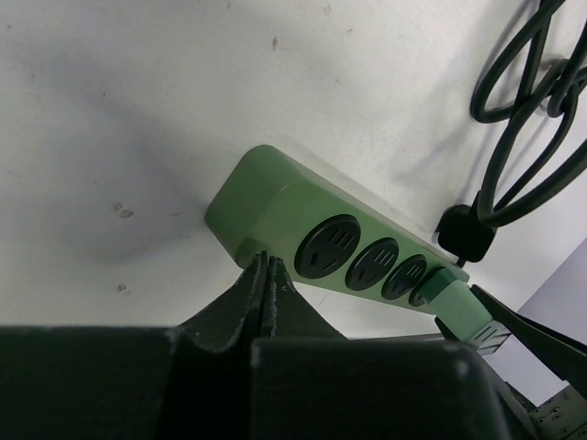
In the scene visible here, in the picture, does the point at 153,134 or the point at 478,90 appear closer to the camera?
the point at 153,134

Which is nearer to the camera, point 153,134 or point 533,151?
point 153,134

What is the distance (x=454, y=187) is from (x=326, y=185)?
146mm

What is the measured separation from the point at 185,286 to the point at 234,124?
8.5cm

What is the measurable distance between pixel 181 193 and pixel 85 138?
0.138 ft

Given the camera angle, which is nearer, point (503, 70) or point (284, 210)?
point (284, 210)

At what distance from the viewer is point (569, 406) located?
212mm

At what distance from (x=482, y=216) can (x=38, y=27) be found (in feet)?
0.598

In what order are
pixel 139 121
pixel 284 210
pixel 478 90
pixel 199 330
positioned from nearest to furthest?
pixel 199 330
pixel 139 121
pixel 284 210
pixel 478 90

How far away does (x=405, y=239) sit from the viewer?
21.9cm

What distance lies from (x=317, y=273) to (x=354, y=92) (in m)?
0.085

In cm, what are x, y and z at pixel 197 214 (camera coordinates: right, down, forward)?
(-4.2, -0.2, 16.3)

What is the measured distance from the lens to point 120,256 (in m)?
0.154

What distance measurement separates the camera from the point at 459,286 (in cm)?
24.9

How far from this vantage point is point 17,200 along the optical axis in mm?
120

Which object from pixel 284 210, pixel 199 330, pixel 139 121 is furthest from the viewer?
pixel 284 210

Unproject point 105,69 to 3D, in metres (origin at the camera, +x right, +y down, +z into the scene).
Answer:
(-0.056, -0.045, 0.112)

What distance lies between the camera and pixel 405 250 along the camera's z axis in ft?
0.742

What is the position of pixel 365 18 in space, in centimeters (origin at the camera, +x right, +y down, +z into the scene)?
(2.9, -8.0, 15.2)

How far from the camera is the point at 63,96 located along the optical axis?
0.362 feet

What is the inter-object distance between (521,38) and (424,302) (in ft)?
0.596

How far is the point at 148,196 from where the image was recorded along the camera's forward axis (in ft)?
0.477

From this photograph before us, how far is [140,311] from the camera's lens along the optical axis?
0.179 meters
